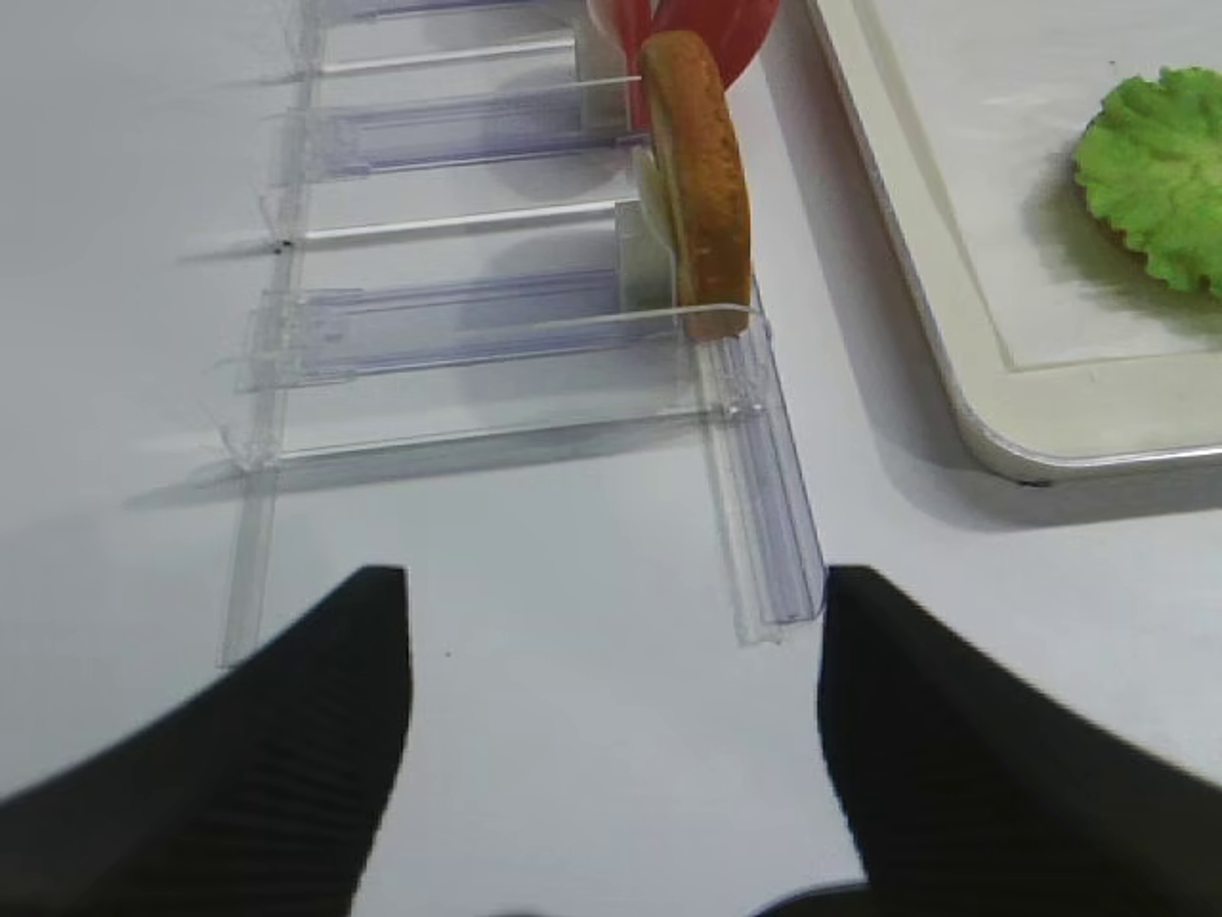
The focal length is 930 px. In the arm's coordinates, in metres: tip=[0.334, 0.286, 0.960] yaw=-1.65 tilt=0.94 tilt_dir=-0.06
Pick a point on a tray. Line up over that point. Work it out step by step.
Tray: at (1114, 400)
Going straight down, the gripper lands at: (626, 832)
Gap right in the image ≈ 0.168 m
Gap up in the image ≈ 0.134 m
Image right, in the arm's axes = (cos(yaw), sin(yaw)) = (cos(-1.65), sin(-1.65)) = (-0.079, -0.997)
Image up, in the arm's axes = (-sin(yaw), cos(yaw)) = (0.997, -0.079)
Move = gap right · image right + gap up · image up = 0.168 · (-0.079, -0.997) + 0.134 · (0.997, -0.079) = (0.120, -0.178) m
Goal = tip + move = (0.334, 0.286) + (0.120, -0.178) = (0.454, 0.108) m
Distance to move = √(0.120² + (-0.178)²) = 0.215 m
Already lined up (within 0.02 m)? 0.215 ≥ 0.02, so no
